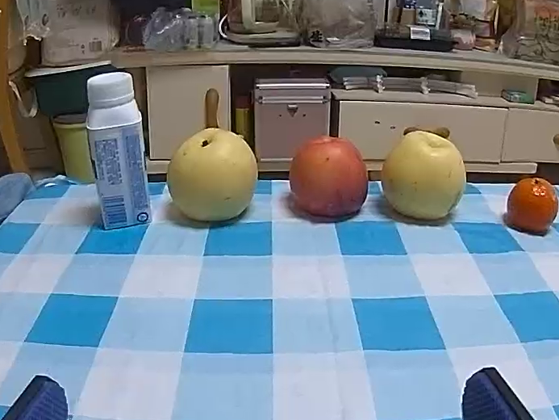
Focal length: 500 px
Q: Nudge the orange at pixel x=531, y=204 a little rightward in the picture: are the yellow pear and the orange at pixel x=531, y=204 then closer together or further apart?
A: Further apart
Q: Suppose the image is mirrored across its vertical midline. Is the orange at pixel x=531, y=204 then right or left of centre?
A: Left
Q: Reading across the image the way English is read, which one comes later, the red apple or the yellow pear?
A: The red apple
